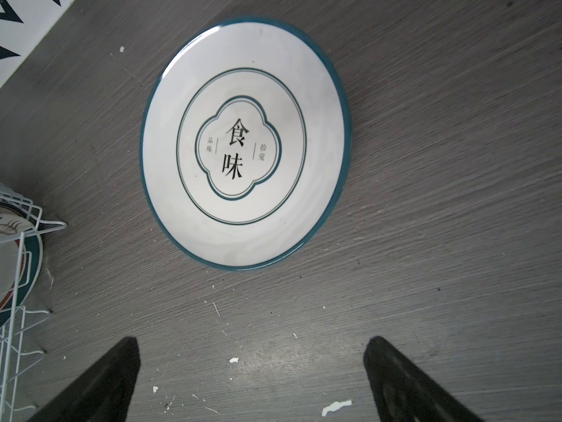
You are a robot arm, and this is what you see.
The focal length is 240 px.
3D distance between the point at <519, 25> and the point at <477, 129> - 69 mm
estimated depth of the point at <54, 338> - 359 mm
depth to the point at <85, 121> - 312 mm
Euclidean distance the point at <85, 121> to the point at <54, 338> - 340 mm
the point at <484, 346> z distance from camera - 203 mm
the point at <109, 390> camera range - 69 mm
